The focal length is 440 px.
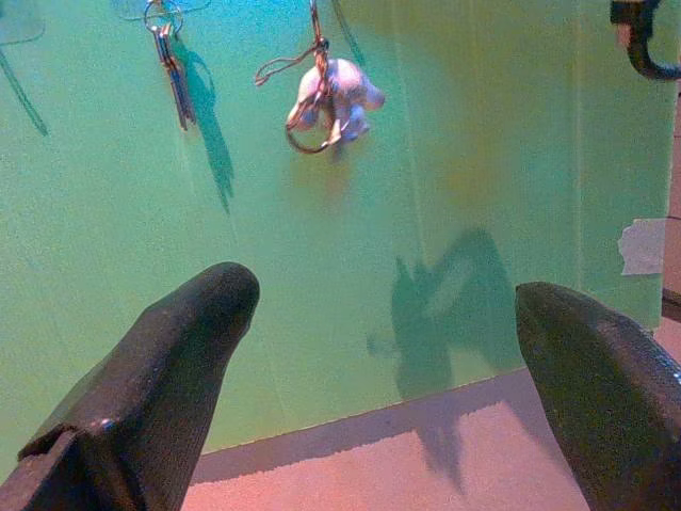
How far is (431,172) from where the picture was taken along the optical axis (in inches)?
10.96

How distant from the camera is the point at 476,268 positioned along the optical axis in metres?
0.305

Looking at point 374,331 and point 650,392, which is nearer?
point 650,392

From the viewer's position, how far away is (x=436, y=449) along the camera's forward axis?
0.355 meters

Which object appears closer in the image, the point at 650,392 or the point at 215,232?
the point at 650,392

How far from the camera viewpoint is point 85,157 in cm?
24.0

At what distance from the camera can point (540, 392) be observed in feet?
0.295

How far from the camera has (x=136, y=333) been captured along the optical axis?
0.070 m

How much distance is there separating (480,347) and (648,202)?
0.161 meters

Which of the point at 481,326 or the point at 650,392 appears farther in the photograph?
the point at 481,326

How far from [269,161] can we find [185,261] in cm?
8.0

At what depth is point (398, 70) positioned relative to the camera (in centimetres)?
25.7

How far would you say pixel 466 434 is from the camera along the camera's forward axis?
35.6 cm

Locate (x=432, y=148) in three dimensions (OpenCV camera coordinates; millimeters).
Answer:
(58, -67, 274)

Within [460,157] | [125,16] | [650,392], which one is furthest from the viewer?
[460,157]

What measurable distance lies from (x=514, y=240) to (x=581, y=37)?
13.3cm

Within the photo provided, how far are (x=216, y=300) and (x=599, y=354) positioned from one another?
6.8 centimetres

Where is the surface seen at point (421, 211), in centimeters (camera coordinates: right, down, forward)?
(5.3, -2.9, 28.5)

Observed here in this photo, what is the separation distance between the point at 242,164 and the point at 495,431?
0.965 feet

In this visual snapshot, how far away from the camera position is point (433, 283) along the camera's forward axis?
0.302 meters

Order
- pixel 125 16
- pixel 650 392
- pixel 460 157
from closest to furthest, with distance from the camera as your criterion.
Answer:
pixel 650 392, pixel 125 16, pixel 460 157

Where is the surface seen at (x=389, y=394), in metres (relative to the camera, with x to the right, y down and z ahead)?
(0.037, 0.104, 0.325)

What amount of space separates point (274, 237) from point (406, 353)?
0.129 meters
